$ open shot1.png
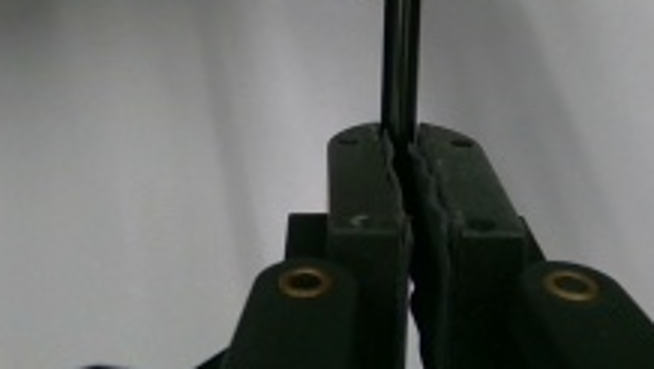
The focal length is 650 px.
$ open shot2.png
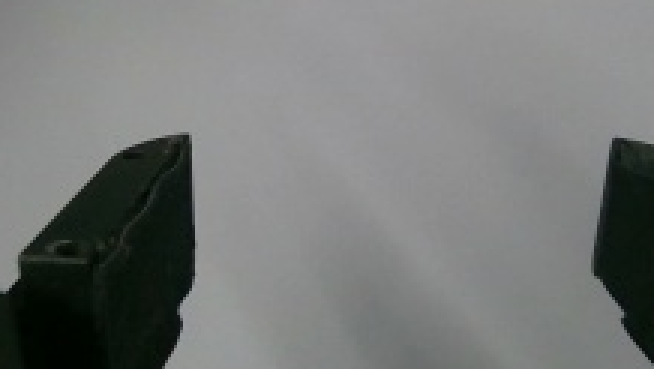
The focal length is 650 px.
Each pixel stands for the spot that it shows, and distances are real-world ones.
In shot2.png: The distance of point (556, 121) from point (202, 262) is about 11.0 cm.
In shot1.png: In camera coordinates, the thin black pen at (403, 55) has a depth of 9.1 cm.
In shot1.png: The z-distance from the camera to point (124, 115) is 18.9 cm.
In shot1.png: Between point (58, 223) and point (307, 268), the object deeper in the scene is point (58, 223).
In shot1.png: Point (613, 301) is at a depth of 6.5 cm.
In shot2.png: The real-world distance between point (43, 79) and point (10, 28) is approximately 3.5 cm.
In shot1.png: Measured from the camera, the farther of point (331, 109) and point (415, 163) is point (331, 109).
